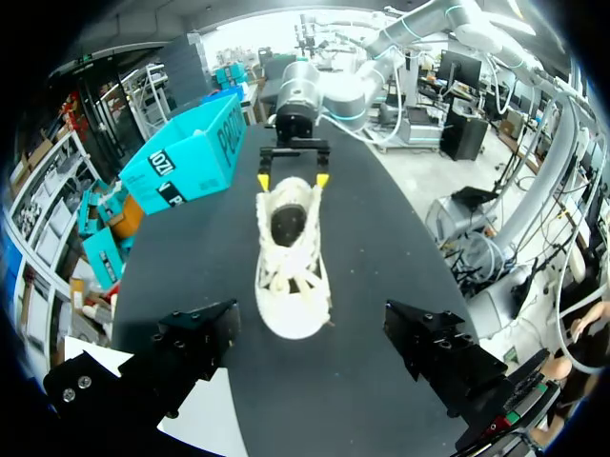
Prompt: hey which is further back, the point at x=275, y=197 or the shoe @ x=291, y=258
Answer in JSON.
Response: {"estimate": "point at x=275, y=197"}

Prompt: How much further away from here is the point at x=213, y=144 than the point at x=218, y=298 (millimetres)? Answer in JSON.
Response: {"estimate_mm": 77}

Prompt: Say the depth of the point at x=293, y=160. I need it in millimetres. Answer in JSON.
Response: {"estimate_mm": 492}

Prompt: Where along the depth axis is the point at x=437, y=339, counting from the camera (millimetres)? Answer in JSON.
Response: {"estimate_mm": 56}

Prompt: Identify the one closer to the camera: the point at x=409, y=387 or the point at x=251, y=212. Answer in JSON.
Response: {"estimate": "point at x=409, y=387"}

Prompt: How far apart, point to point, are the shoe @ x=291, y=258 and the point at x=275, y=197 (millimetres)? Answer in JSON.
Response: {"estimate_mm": 110}

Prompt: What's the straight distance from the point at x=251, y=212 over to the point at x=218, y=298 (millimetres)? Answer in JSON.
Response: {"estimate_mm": 181}

